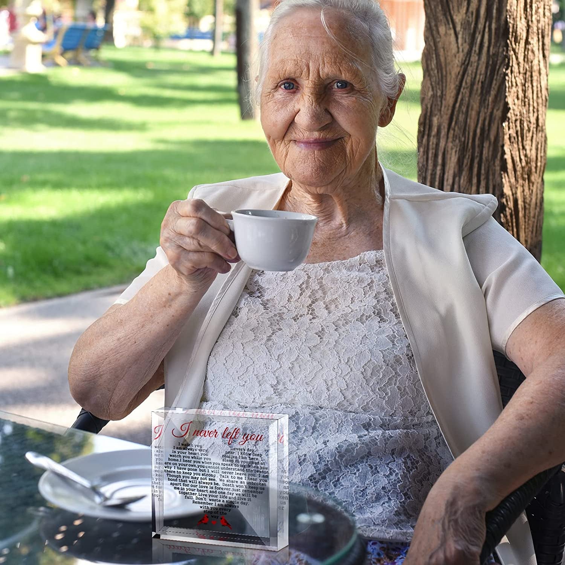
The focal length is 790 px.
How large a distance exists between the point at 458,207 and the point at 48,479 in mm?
1255

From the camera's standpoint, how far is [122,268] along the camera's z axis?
20.3ft

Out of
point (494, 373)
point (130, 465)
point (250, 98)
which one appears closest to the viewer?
point (130, 465)

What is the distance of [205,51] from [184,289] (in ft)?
117

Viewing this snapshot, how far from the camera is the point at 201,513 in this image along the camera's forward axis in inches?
50.2

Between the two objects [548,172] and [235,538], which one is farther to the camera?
[548,172]

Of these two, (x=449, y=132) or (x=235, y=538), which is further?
(x=449, y=132)

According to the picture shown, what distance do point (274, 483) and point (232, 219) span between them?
1.84 feet

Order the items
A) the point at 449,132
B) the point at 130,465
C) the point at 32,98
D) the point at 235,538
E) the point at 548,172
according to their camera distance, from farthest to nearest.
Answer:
1. the point at 32,98
2. the point at 548,172
3. the point at 449,132
4. the point at 130,465
5. the point at 235,538

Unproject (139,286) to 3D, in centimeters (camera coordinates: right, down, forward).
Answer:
(-37, 1, 203)

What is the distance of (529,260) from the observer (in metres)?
1.96

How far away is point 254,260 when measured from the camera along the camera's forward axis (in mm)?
1534

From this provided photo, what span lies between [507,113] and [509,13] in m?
0.34

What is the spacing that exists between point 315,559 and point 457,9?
7.21 ft

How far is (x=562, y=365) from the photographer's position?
1.67 m

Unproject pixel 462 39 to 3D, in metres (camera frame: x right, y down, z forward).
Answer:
(0.65, -0.87, 2.82)

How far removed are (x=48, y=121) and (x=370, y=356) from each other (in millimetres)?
12860

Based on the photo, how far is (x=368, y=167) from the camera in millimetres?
2201

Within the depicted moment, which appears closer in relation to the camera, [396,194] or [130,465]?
[130,465]

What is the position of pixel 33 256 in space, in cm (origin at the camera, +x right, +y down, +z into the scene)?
(-194, -20, 614)

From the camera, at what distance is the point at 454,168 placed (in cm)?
295

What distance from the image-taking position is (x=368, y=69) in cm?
206

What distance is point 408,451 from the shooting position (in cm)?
190
